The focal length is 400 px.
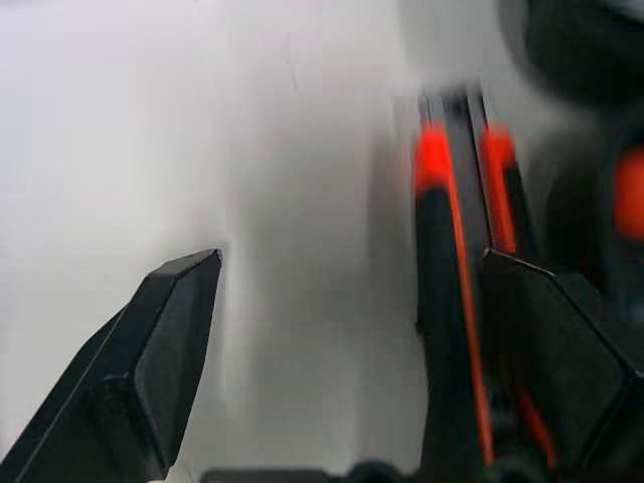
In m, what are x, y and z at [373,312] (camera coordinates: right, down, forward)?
(0.014, 0.018, 0.104)

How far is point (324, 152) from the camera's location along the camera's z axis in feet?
0.381

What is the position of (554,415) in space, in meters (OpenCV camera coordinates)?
(0.043, 0.031, 0.071)

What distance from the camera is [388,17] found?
128 millimetres

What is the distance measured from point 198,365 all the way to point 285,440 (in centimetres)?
3.0

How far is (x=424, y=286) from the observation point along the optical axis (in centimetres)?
9.3

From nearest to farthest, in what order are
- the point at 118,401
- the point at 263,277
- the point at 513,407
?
the point at 118,401 < the point at 513,407 < the point at 263,277

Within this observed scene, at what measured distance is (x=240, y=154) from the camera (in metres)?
0.117

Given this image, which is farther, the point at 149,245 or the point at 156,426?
the point at 149,245

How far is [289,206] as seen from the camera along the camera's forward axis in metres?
0.112

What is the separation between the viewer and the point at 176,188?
0.117 metres

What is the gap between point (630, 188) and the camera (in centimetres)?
9.6

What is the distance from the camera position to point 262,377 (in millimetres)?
100

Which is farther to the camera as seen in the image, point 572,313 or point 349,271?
point 349,271

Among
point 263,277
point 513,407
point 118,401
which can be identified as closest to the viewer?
point 118,401

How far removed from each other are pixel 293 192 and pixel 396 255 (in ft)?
0.111

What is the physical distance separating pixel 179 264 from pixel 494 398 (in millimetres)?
73

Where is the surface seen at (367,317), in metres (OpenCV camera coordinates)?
(0.012, 0.019, 0.103)

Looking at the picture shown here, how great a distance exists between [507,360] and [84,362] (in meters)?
0.081

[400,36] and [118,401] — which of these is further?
[400,36]

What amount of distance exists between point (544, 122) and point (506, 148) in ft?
0.093

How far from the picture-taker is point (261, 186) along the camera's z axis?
114mm

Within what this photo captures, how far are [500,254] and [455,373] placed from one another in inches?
1.12
